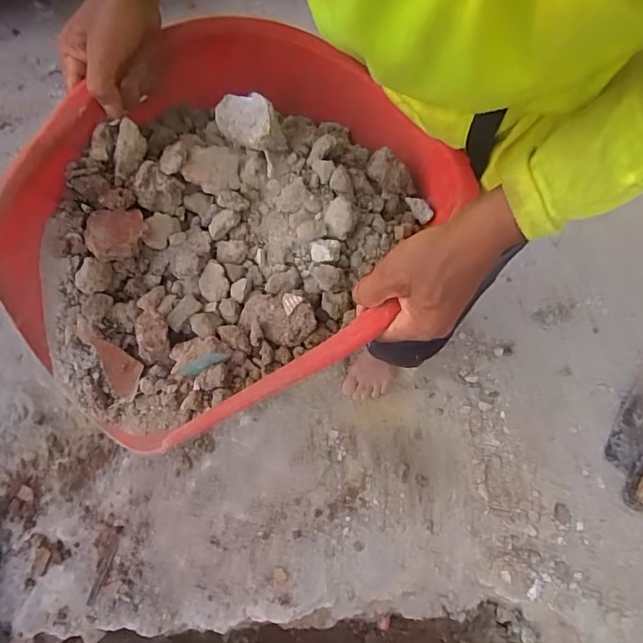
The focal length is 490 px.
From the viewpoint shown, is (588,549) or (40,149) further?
(588,549)

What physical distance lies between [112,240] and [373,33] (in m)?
0.27

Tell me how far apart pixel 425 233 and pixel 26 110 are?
141.8 centimetres

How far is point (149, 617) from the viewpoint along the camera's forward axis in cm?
92.2

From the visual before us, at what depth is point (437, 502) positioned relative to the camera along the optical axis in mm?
1019

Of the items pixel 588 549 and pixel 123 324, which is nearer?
pixel 123 324

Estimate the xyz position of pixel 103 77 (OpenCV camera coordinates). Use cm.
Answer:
(-18.2, -20.4, 39.9)

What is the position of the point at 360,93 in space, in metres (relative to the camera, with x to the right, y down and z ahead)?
(0.042, -0.247, 0.530)

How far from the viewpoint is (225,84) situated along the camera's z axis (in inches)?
20.60

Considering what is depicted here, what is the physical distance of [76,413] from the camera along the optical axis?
3.517 ft

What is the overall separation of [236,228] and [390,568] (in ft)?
2.69

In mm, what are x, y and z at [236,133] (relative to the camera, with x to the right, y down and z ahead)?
(-82, -182, 469)

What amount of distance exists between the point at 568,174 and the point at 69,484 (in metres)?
1.09

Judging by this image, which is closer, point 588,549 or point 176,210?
point 176,210

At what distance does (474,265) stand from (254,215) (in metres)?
0.21

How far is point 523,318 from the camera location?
1.14 metres

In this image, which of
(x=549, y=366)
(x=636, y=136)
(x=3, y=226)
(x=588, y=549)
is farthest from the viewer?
(x=549, y=366)

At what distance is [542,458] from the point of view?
3.373 feet

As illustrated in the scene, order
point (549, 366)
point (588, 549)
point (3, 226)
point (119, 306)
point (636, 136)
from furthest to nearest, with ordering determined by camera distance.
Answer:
point (549, 366) → point (588, 549) → point (119, 306) → point (3, 226) → point (636, 136)

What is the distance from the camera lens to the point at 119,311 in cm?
43.7

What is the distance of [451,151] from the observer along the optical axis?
0.49 metres

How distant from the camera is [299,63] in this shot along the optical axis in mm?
522

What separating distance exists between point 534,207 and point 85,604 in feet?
3.42
